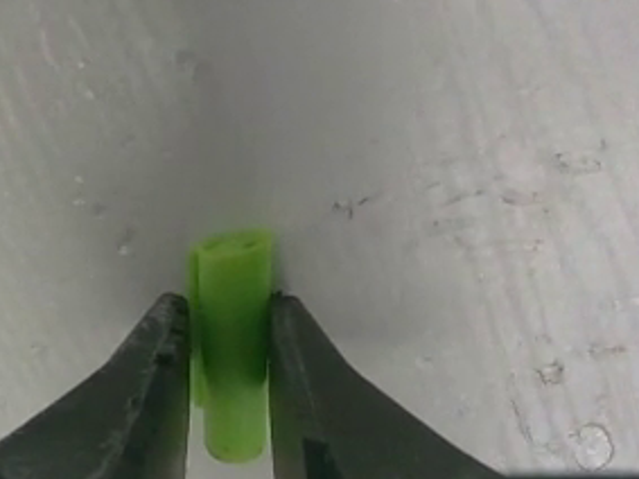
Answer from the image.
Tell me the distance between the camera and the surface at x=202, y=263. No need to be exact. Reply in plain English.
Approximately 14 centimeters.

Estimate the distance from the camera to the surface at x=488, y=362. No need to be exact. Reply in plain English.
15 centimeters.

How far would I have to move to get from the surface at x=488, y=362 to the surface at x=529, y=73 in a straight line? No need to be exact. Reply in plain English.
It comes to 5 centimeters.

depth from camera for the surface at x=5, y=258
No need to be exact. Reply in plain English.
It's about 15 centimeters away.

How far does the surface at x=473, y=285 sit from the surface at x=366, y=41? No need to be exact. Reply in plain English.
Somewhere around 4 centimeters.

